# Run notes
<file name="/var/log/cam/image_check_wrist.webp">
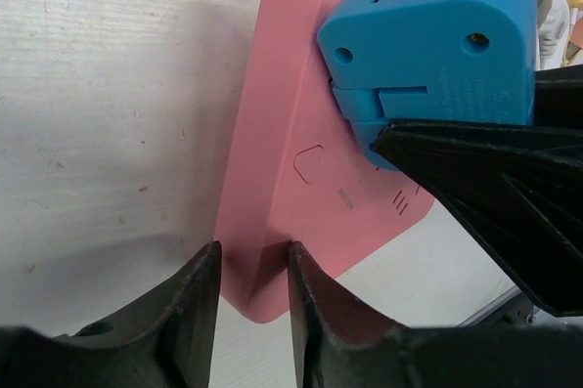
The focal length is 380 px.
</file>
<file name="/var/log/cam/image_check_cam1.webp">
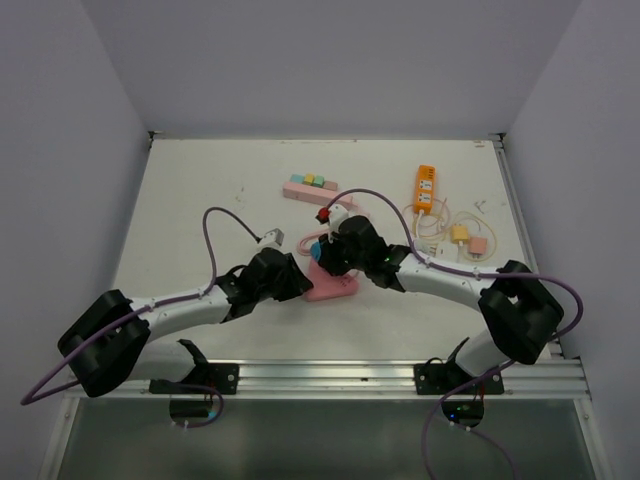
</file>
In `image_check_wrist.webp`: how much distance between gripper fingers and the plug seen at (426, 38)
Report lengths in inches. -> Around 3.7 inches.
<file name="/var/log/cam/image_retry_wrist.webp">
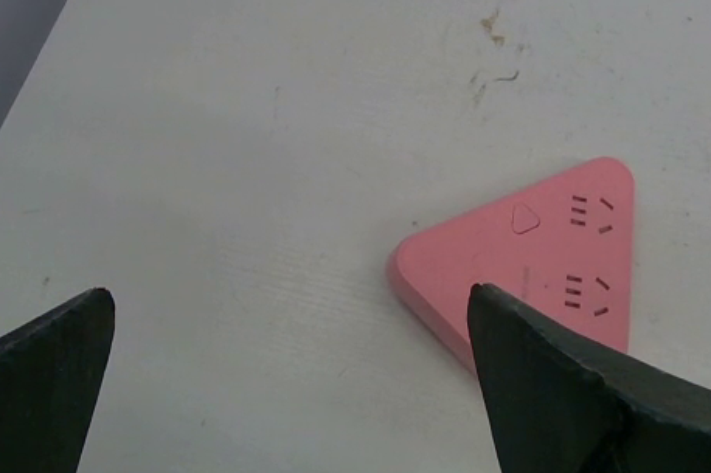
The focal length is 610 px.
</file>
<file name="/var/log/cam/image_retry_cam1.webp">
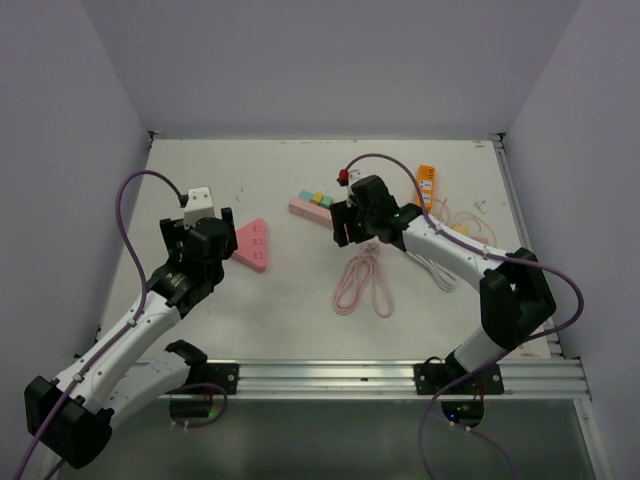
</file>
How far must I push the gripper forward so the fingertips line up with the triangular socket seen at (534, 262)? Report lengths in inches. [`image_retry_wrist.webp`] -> Around 3.5 inches.
